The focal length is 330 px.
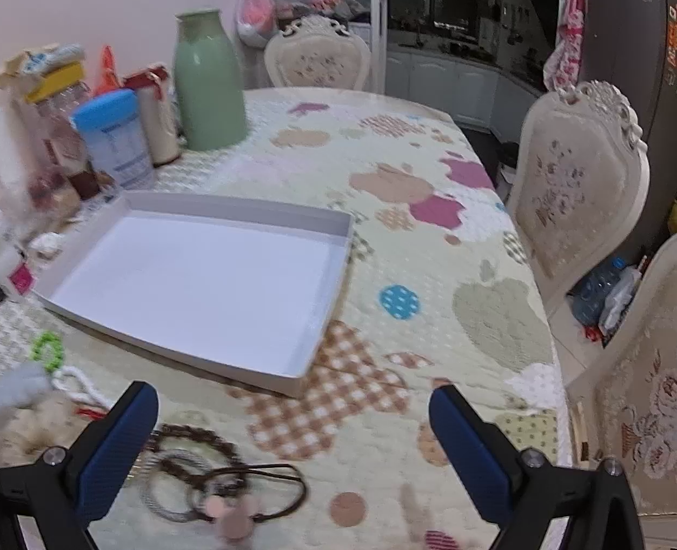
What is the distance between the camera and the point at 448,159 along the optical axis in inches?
22.30

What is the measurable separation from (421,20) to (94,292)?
3.827m

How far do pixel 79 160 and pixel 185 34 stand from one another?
0.957ft

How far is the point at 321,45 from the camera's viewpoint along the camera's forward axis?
1257mm

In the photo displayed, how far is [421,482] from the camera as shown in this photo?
20.1 cm

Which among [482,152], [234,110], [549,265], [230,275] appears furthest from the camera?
[482,152]

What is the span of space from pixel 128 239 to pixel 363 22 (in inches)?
64.81

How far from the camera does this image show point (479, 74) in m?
2.596

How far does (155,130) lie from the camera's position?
18.23 inches

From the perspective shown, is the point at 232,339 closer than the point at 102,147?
Yes

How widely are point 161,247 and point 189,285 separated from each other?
86 millimetres

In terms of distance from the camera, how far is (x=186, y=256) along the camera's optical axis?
1.144 feet

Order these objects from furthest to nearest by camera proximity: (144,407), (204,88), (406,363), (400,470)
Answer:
(204,88)
(406,363)
(400,470)
(144,407)

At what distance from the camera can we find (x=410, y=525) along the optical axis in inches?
6.97

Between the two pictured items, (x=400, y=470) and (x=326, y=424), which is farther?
(x=326, y=424)

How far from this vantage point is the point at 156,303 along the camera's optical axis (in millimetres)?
299

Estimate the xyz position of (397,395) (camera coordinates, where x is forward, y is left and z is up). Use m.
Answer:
(0.251, -0.049, -0.095)

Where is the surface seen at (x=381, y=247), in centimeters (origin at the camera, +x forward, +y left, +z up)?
(37.6, -4.9, 3.1)

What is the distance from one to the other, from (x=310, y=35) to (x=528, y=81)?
6.671ft

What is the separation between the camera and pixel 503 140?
2.594 meters

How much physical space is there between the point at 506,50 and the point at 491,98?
651 millimetres

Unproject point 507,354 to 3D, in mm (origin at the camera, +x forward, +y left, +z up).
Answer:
(281, -164, -72)

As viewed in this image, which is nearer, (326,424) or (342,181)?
(326,424)
